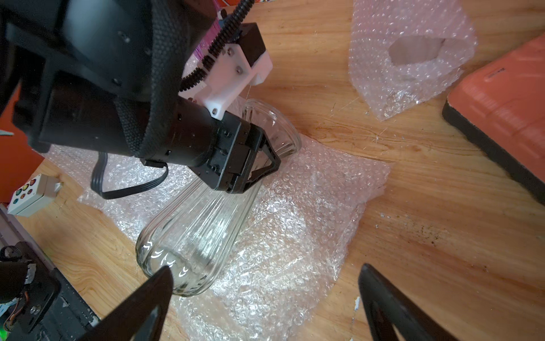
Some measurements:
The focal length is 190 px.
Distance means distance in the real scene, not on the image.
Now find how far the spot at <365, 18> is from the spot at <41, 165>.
About 81.9 cm.
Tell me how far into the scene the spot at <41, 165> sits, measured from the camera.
About 52.7 cm.
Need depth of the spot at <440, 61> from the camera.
About 19.0 cm.
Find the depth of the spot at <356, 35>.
About 25.3 cm.
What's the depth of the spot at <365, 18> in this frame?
About 24.3 cm.
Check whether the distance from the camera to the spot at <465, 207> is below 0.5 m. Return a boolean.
True
